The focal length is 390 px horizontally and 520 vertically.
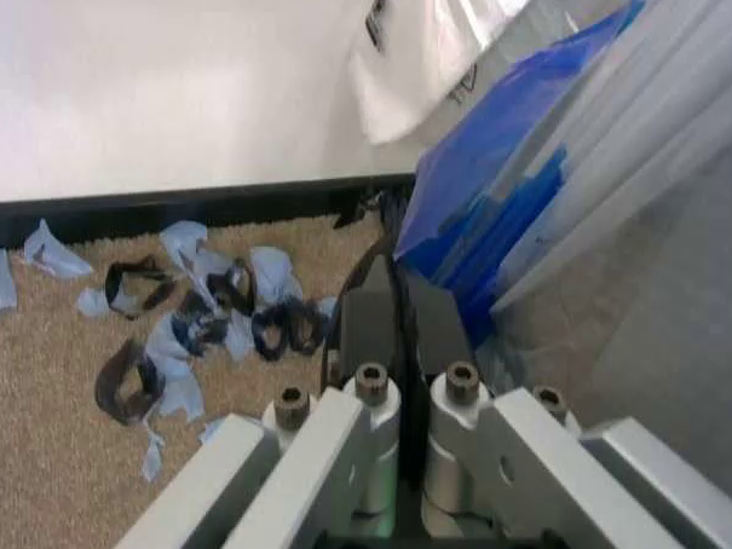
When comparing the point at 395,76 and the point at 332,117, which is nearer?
the point at 395,76

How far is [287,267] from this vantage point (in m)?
0.475

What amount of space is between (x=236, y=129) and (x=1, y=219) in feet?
0.750

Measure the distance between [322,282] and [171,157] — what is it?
19.8cm

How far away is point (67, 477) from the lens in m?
0.340

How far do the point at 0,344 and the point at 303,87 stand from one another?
0.336 metres

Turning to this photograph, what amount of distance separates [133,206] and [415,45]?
1.008 feet

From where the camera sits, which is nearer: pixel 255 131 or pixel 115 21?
pixel 115 21

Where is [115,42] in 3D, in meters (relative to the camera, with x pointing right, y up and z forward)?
(-0.194, 0.135, 0.299)

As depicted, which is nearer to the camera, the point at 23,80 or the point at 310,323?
the point at 23,80

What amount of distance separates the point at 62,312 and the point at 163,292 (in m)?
0.092

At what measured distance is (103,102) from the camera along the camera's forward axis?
0.327 meters

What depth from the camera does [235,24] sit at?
0.322 m

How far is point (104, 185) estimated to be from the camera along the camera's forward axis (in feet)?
1.266

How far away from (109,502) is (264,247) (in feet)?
0.798

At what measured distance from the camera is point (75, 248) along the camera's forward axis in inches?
15.56

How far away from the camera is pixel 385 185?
52.8 centimetres

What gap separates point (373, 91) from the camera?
1.172 ft

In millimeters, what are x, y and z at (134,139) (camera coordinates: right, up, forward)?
(-216, 95, 362)

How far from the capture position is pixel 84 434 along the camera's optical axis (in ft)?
1.159

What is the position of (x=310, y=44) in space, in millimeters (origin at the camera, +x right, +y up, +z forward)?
(-51, 158, 358)
